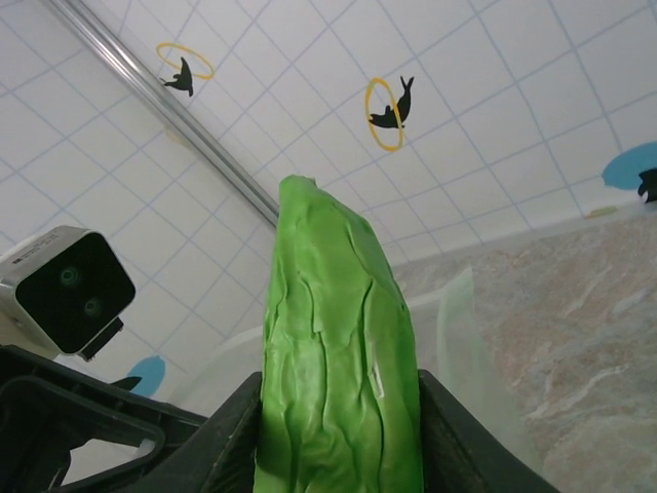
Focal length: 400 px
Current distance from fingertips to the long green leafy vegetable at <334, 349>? 2.9 cm.
